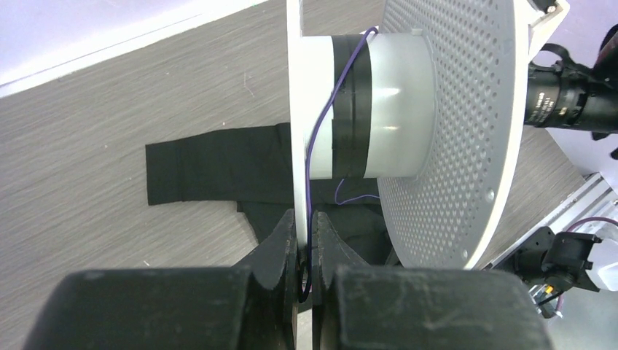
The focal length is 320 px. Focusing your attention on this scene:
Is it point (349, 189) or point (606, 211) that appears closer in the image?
point (349, 189)

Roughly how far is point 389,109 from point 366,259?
0.41 meters

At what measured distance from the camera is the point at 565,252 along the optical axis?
50.1cm

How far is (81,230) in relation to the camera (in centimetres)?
49.9

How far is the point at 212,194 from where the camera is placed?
540mm

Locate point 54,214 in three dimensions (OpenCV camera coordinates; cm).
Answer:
(-40.7, 6.0, 49.8)

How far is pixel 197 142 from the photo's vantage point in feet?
1.86

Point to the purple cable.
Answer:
(317, 127)

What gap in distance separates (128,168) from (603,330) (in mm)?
944

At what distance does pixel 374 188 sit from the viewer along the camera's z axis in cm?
57.2

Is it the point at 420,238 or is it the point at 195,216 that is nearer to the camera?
the point at 420,238

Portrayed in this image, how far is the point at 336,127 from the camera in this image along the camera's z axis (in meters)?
0.16

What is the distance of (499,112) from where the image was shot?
10.1cm

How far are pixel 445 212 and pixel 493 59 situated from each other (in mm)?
65

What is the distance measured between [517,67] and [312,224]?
0.08 metres

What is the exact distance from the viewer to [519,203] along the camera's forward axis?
66.0cm

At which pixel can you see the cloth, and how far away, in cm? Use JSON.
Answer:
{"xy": [210, 164], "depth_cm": 55.8}

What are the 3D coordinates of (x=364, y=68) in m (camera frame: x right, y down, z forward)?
(0.028, -0.055, 0.158)

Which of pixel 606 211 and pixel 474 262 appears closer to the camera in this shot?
pixel 474 262
